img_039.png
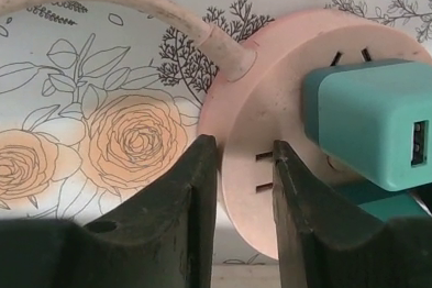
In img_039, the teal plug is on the right.
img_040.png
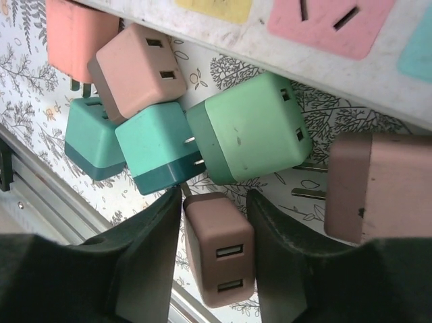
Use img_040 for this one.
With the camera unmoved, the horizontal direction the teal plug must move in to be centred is right.
